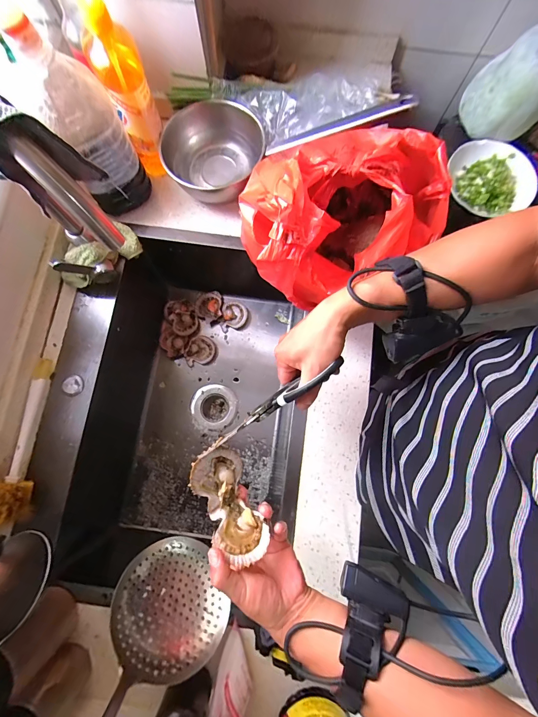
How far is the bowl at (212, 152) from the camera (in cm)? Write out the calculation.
Endpoints: (159, 149), (265, 149)
Real size ≈ 19.8 cm
Apparent size = 265 - 159 = 106 px
Focal length ≈ 310 px
Distance = focal length · real size / apparent size = 310 · 19.8 / 106 = 57.9 cm
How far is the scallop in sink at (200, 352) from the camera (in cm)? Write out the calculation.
Endpoints: (183, 354), (217, 354)
Real size ≈ 8.3 cm
Apparent size = 217 - 183 = 34 px
Distance = focal length · real size / apparent size = 310 · 8.3 / 34 = 75.7 cm
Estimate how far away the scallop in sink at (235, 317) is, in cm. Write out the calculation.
Endpoints: (236, 301), (236, 330)
Real size ≈ 7.6 cm
Apparent size = 330 - 301 = 29 px
Distance = focal length · real size / apparent size = 310 · 7.6 / 29 = 81.2 cm
